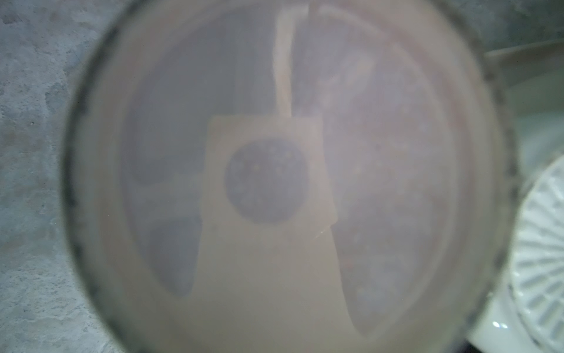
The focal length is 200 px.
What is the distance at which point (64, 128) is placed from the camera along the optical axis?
0.487ft

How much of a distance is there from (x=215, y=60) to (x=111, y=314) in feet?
0.637

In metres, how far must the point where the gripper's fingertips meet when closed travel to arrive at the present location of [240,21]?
0.175

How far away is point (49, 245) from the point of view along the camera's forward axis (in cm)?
14.8

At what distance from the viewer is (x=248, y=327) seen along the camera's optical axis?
0.069 m

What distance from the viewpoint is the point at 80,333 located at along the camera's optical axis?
0.149 meters

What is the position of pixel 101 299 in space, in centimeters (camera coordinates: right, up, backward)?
(-13.2, -8.2, -14.8)

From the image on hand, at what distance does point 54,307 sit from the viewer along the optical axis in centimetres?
14.8

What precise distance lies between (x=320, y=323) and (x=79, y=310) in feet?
0.597

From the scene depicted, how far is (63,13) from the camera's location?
0.148 metres

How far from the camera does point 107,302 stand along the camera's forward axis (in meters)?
0.148

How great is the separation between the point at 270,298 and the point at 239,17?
0.200 metres

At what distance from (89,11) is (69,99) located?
0.063m

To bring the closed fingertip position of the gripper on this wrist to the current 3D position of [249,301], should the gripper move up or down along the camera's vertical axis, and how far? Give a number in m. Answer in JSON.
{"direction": "down", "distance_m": 0.033}

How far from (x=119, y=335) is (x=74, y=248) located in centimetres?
6.9

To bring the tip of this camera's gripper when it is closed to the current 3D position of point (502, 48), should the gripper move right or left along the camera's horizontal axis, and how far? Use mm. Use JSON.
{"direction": "right", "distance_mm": 173}

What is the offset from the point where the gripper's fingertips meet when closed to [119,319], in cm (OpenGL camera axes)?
(-11.8, -4.5, -5.4)

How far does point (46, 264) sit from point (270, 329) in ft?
0.572

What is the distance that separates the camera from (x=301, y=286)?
0.492 feet

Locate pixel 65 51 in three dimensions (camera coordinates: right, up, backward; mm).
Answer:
(-159, 92, -148)

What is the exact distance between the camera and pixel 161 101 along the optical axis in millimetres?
150

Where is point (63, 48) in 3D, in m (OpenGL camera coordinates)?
(-0.160, 0.094, -0.148)
